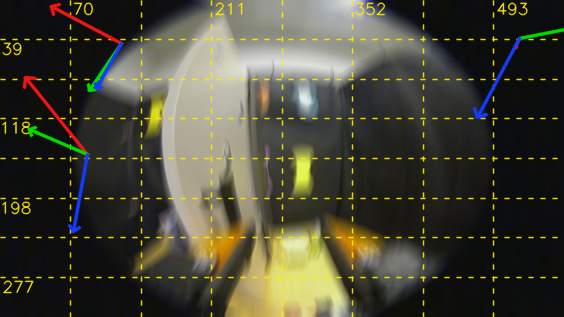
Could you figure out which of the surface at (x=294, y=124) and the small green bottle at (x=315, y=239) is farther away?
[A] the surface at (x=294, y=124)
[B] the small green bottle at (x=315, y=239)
[A] the surface at (x=294, y=124)
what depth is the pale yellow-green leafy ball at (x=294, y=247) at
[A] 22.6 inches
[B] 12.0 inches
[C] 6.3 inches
[A] 22.6 inches
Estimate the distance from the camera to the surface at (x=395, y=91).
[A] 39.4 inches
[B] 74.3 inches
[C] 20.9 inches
[C] 20.9 inches
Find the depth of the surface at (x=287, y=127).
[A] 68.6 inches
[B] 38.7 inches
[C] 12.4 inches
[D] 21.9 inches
[B] 38.7 inches
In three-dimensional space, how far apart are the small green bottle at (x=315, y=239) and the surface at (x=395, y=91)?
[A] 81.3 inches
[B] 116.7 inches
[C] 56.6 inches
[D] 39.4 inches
[D] 39.4 inches
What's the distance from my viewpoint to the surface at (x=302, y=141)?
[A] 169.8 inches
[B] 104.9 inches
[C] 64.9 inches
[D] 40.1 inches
[D] 40.1 inches
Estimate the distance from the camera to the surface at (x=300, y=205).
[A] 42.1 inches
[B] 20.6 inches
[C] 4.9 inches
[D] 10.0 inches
[A] 42.1 inches
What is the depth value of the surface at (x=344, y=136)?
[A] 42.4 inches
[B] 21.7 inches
[A] 42.4 inches
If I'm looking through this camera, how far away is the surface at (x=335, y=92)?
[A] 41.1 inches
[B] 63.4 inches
[A] 41.1 inches
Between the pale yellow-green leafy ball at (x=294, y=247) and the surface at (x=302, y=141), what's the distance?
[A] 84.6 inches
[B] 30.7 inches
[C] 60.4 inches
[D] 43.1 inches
[B] 30.7 inches
